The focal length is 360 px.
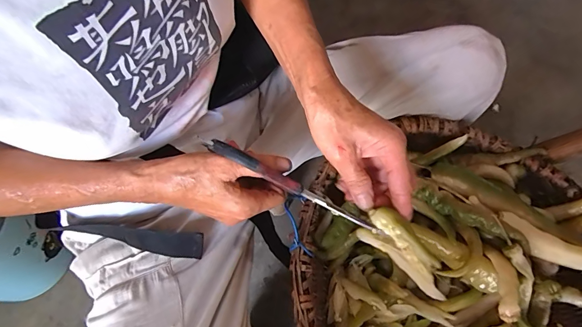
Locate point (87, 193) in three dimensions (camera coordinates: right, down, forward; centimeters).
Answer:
(-18.3, 2.7, 32.5)

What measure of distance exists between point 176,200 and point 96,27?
16.0cm

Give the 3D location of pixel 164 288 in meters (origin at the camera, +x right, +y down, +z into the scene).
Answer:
(-0.137, 0.135, 0.389)

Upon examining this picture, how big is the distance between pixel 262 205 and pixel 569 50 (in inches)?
47.59

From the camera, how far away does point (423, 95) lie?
456 millimetres

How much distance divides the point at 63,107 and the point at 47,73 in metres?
0.028

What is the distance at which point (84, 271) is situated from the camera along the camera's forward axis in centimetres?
42.1

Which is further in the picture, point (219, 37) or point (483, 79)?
point (483, 79)

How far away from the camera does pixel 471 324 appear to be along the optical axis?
401mm

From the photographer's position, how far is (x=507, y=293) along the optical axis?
36.2cm

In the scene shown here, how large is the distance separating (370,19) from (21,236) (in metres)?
1.059

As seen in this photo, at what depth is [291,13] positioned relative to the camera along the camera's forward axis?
1.107 ft

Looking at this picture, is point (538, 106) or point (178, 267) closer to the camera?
point (178, 267)

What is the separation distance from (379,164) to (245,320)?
21.5 centimetres

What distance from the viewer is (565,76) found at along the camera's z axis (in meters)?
1.048

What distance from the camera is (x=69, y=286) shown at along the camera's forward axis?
0.818m

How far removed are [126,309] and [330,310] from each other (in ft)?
0.729

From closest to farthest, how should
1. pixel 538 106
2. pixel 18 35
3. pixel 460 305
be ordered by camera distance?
pixel 18 35 → pixel 460 305 → pixel 538 106

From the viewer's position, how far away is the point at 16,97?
9.01 inches

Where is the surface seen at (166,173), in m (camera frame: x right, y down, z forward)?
(-0.111, 0.009, 0.322)

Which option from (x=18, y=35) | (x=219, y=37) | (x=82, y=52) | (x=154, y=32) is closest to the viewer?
(x=18, y=35)

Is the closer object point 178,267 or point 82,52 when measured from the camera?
point 82,52

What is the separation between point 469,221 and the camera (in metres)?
0.407
